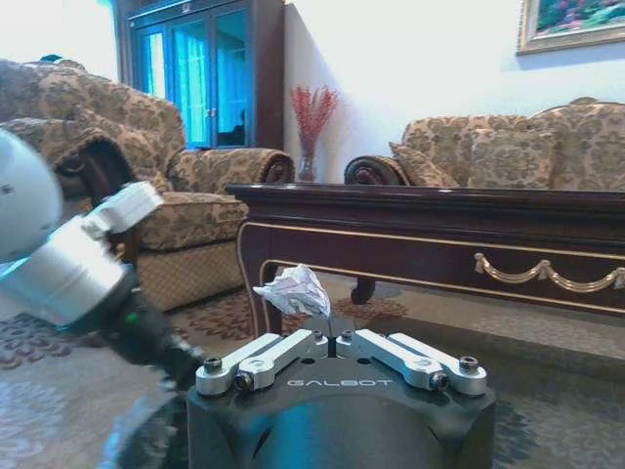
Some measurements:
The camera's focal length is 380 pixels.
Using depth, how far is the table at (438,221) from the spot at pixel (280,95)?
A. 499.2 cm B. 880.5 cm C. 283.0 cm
C
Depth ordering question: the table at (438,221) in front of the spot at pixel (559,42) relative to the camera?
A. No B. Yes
B
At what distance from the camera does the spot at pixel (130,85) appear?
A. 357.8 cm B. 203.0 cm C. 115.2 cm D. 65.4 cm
A
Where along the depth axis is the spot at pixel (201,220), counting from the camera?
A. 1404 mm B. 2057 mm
A
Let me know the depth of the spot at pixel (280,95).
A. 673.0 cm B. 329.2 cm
B
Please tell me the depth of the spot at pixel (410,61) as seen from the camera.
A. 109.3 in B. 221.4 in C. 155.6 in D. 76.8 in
A
